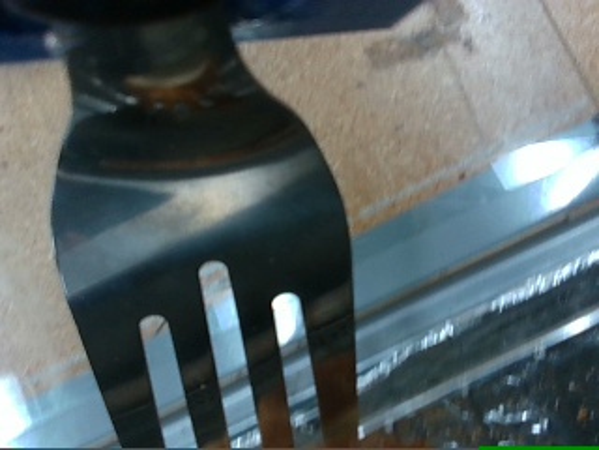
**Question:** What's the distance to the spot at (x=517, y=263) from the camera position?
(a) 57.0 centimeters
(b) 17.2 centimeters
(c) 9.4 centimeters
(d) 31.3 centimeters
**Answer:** (b) 17.2 centimeters

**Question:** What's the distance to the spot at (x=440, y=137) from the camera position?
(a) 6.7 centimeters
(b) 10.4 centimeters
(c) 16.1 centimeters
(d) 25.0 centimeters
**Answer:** (d) 25.0 centimeters

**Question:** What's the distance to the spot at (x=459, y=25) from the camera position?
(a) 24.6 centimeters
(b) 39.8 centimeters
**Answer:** (a) 24.6 centimeters

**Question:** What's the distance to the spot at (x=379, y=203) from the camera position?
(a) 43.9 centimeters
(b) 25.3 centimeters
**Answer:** (b) 25.3 centimeters

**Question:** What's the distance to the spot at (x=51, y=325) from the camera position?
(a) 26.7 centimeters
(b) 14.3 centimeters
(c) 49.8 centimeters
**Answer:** (a) 26.7 centimeters

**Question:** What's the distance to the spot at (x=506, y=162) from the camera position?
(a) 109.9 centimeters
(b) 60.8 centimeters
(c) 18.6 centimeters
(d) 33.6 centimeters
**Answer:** (c) 18.6 centimeters

